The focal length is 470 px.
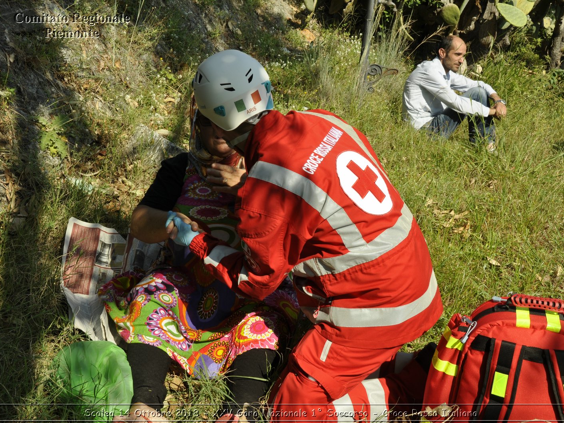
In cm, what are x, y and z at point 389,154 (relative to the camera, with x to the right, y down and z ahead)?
(95, -50, 420)

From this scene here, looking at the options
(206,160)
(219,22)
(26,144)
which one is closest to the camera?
(206,160)

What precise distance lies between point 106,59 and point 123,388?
307cm

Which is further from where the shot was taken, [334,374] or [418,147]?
[418,147]

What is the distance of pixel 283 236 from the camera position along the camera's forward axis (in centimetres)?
180

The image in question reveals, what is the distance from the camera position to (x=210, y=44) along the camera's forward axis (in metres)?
5.59

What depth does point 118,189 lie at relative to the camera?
139 inches

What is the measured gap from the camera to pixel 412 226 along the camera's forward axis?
2.04 m

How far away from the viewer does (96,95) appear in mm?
3840

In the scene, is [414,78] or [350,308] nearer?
[350,308]

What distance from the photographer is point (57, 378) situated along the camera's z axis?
7.36 ft

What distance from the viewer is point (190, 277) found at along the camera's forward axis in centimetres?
258

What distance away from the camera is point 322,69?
5.16 metres

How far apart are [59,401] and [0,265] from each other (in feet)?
3.19

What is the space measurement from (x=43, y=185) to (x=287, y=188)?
2093 millimetres

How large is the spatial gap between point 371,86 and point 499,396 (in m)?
4.17

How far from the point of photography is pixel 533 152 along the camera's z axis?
4229 mm

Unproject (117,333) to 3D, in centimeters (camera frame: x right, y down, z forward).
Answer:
(-85, 63, 245)

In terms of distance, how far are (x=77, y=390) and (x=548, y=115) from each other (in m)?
5.19

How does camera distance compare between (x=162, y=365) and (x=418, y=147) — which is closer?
(x=162, y=365)

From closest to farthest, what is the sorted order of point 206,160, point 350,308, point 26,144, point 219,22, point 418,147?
point 350,308
point 206,160
point 26,144
point 418,147
point 219,22

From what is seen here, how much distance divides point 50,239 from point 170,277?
0.99 metres

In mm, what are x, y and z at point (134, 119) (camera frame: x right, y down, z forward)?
(-1197, -745, 3834)
